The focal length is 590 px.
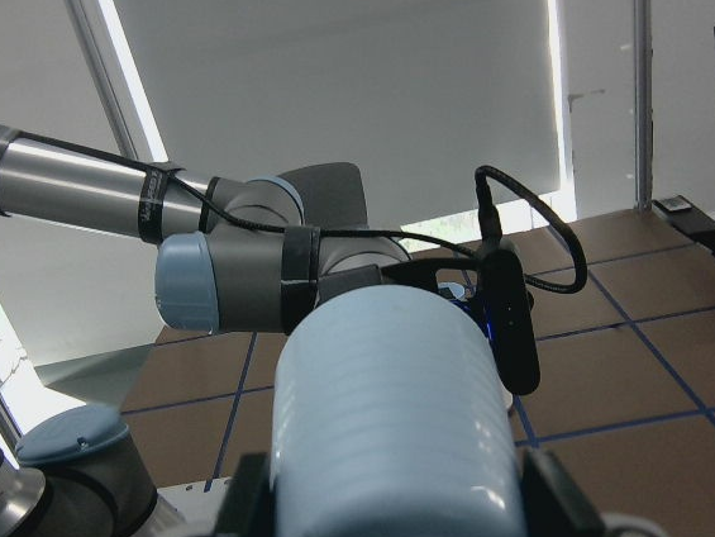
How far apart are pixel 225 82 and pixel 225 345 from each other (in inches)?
55.17

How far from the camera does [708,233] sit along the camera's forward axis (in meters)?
1.27

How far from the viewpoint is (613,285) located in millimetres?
1159

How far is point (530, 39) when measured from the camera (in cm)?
230.5

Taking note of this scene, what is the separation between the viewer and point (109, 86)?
131.9 cm

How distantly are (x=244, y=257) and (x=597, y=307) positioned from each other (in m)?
0.86

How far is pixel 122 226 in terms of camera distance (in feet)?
1.73

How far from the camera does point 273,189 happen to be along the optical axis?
541mm

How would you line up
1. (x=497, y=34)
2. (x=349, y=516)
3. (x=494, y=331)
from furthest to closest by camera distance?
(x=497, y=34), (x=494, y=331), (x=349, y=516)

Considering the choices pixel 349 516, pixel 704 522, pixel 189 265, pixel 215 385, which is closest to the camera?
pixel 349 516

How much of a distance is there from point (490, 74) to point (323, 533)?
242.8 centimetres

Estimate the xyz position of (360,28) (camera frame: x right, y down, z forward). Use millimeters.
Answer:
(9, -917, 2251)

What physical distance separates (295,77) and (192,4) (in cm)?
45.6

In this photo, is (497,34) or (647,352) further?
(497,34)

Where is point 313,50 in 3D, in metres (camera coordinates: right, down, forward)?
(-0.171, -0.844, 2.276)

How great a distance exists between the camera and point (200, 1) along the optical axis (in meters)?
2.19

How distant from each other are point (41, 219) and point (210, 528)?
0.49m

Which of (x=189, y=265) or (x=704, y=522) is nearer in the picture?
(x=189, y=265)

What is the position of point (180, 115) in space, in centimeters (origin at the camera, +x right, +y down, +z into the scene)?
(-71.2, -61.3, 235.9)

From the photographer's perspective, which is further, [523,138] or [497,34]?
[523,138]

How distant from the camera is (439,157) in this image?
2.48 meters

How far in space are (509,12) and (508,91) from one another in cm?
29.7

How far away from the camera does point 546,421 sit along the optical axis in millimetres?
863
